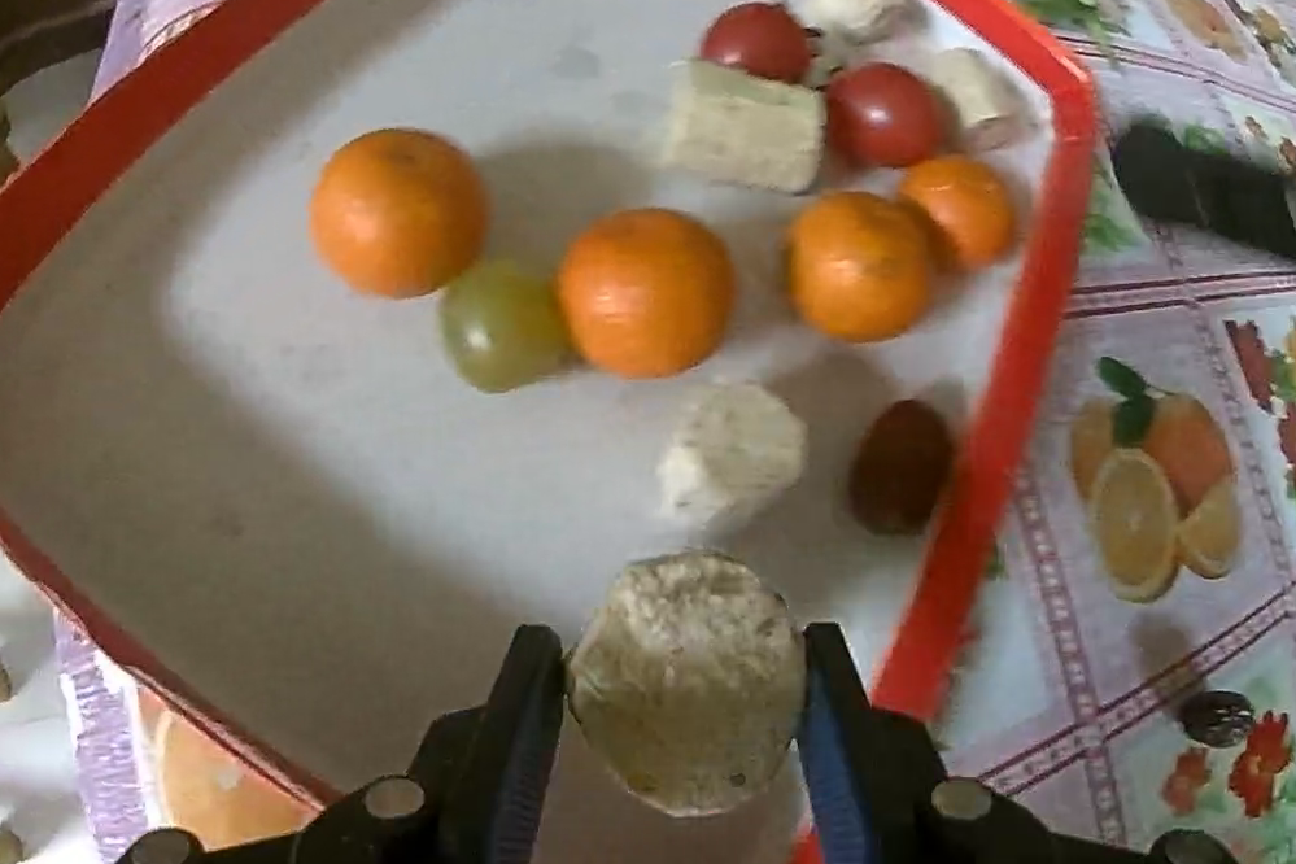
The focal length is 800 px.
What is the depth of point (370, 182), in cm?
13.1
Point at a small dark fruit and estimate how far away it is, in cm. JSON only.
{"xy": [1212, 715], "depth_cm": 18.5}
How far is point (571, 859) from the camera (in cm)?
13.4
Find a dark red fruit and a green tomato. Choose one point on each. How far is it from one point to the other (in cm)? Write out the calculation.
Dark red fruit: pixel (899, 462), depth ≈ 16.7 cm
Green tomato: pixel (498, 324), depth ≈ 14.2 cm
Gap across the image ≈ 8.5 cm
Depth gap = 16.7 - 14.2 = 2.5 cm
Distance = √(gap across the image² + depth gap²) = √(8.5² + 2.5²) = 8.9 cm
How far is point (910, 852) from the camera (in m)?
0.073
